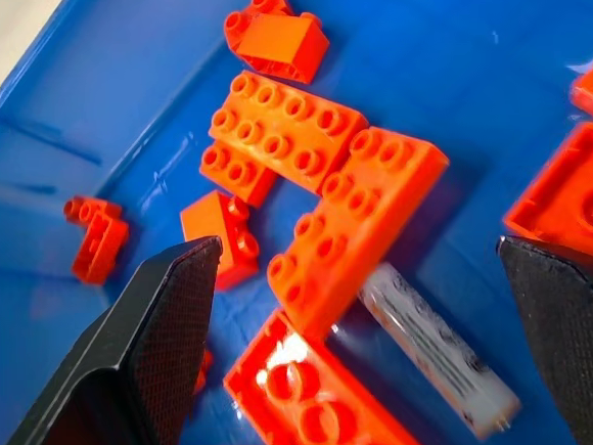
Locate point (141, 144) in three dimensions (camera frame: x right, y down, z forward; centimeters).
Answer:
(-7.8, -3.9, 20.2)

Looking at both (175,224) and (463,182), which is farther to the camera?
(175,224)

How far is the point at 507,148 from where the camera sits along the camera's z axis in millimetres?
117

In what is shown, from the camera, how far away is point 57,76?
16.7 cm

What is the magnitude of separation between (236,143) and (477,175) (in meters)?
0.087

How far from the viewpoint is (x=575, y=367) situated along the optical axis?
7.2cm

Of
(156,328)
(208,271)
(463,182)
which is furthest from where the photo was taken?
(463,182)

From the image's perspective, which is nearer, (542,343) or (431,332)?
(542,343)

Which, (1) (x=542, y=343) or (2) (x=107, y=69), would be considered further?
(2) (x=107, y=69)

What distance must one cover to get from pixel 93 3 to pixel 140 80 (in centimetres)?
3.6

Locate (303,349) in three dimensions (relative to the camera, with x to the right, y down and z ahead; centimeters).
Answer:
(0.2, 3.7, 11.8)

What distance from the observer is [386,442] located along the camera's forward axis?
3.97 inches

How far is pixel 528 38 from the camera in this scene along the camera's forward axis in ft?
0.403

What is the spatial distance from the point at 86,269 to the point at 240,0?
142mm

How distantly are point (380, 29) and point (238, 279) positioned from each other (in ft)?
0.355

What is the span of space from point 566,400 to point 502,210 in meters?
0.054

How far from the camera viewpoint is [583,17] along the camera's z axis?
0.382ft

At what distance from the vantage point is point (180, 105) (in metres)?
0.194

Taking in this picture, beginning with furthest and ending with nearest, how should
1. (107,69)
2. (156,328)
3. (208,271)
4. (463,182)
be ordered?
(107,69) → (463,182) → (208,271) → (156,328)

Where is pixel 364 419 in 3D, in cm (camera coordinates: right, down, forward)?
(1.8, 5.1, 10.5)

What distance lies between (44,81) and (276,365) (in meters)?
0.149

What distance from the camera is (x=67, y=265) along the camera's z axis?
0.607 feet

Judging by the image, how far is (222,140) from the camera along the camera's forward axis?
161 mm
